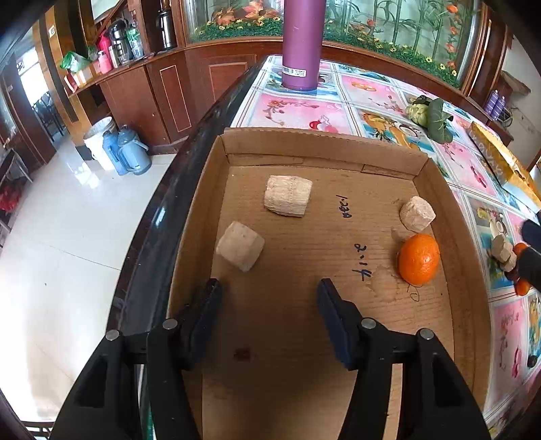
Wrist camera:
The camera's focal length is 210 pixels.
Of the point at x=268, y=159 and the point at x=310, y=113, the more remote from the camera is the point at x=310, y=113.
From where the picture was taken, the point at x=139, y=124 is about 1075 millimeters away.
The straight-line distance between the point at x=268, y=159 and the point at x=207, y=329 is 143 millimeters.
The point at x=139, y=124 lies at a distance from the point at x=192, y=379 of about 1514 millimeters.
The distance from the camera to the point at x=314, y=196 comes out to 164 millimeters.
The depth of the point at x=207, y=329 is 83 millimeters.
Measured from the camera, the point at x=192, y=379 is 89 millimeters away.
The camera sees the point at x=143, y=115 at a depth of 1017 millimeters.
